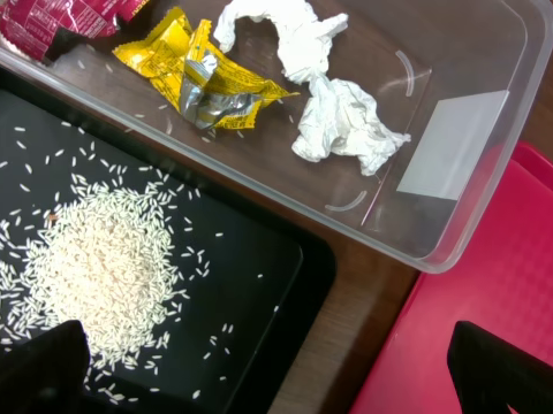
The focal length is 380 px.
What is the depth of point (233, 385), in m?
0.291
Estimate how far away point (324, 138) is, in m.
0.271
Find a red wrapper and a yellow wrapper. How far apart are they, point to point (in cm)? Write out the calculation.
Red wrapper: pixel (31, 18), depth ≈ 21.4 cm
Yellow wrapper: pixel (218, 93), depth ≈ 24.1 cm
Gap in the image plane ≈ 11.0 cm
Depth gap = 24.1 - 21.4 = 2.7 cm
Straight-line distance = √(gap in the image plane² + depth gap²) = √(11.0² + 2.7²) = 11.3 cm
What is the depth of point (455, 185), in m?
0.241
